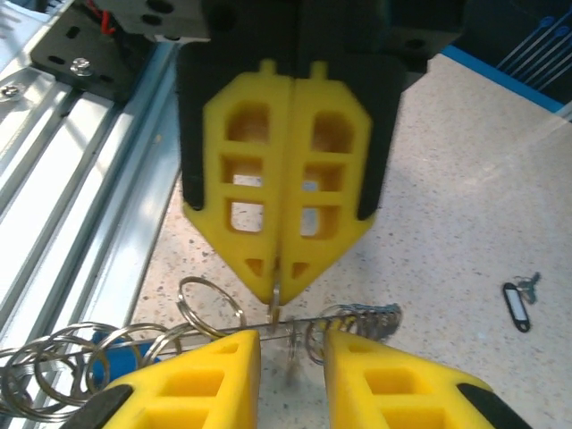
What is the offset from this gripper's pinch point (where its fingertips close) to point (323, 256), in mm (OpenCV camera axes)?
(8, -24, 2)

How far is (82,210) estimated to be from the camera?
8.75 inches

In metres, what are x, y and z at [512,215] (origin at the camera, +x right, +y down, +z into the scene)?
(0.272, -0.003, 0.419)

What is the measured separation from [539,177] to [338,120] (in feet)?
1.76

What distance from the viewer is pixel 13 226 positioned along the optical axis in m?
0.20

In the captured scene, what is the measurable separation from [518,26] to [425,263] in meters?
0.53

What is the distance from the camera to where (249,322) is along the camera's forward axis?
230mm

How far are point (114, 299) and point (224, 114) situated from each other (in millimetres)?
169

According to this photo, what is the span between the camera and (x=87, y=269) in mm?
209

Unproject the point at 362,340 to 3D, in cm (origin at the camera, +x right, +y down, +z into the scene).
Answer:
(1.8, 2.9, 8.2)

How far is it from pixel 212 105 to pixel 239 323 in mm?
173

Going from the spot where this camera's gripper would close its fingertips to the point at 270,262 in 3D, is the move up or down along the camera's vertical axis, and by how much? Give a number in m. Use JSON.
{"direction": "up", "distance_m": 0.023}

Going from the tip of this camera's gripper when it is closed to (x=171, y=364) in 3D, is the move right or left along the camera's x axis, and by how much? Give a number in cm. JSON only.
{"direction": "left", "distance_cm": 2.5}

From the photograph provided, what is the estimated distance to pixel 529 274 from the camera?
0.38m

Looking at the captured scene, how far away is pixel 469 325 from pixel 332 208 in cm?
27.7

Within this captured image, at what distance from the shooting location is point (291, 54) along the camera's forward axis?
0.08m

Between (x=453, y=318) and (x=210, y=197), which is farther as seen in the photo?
(x=453, y=318)

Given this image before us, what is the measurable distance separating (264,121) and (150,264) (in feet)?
0.55

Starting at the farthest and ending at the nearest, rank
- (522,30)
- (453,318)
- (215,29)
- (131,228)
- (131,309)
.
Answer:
1. (522,30)
2. (453,318)
3. (131,228)
4. (131,309)
5. (215,29)

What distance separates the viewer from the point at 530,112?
59.9 cm

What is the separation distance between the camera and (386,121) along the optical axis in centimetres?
8.4

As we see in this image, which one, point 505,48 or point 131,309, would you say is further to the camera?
point 505,48

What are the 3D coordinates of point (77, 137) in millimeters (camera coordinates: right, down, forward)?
(-148, -57, 243)

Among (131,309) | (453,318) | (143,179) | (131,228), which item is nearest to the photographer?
(131,309)

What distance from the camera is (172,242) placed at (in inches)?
9.25

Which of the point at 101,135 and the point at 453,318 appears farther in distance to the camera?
the point at 453,318

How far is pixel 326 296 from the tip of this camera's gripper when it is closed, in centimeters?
17.4
